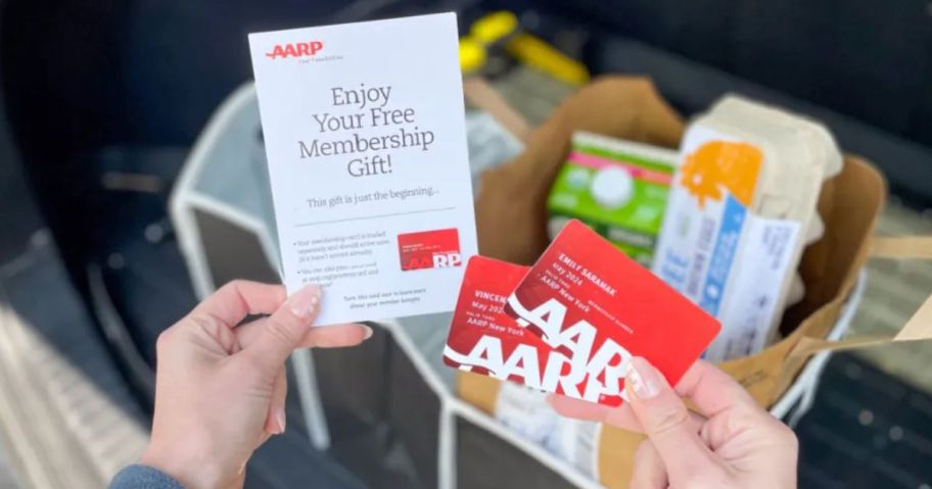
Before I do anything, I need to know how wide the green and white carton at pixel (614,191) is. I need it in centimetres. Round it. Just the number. 9
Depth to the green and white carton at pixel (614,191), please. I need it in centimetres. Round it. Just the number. 102
